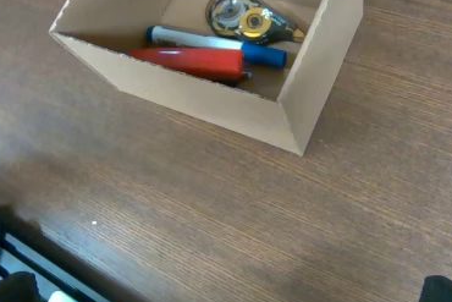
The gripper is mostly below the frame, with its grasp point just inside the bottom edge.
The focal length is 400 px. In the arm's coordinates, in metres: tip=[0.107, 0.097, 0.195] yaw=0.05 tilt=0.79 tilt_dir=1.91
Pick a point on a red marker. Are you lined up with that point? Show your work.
Red marker: pixel (214, 64)
Spot straight below the gripper: (312, 283)
Error right in the image: about -0.066 m
Error up in the image: about 0.169 m
Image right, in the arm's axes = (cos(yaw), sin(yaw)) = (cos(0.05), sin(0.05)) = (0.999, 0.050)
Image up, in the arm's axes = (-sin(yaw), cos(yaw)) = (-0.050, 0.999)
Move = error right * image right + error up * image up = -0.066 * (0.999, 0.050) + 0.169 * (-0.050, 0.999) = (-0.074, 0.166) m
Target = tip + move = (0.107, 0.097) + (-0.074, 0.166) = (0.033, 0.263) m
Length of the move = sqrt((-0.074)^2 + 0.166^2) = 0.182 m
Lined up (within 0.02 m)? 0.182 >= 0.02, so no
